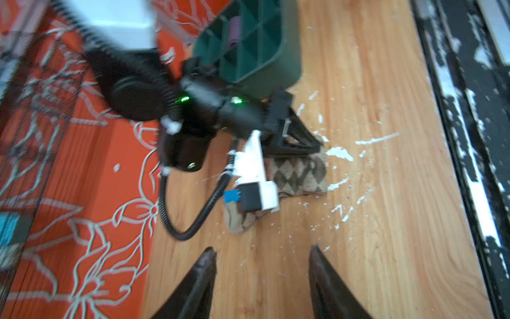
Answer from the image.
Input: Tell me: which way should the gripper move sideways to avoid the green tray at pixel <289, 55>, left or right?
Output: Left.
Input: Which sideways move, left or right, gets the gripper away from the argyle sock at pixel <301, 174>?
Output: Left.
Input: vertically in the picture, does the argyle sock at pixel <301, 174> go down or up to reach the green tray at pixel <289, 55>?
Output: Up.
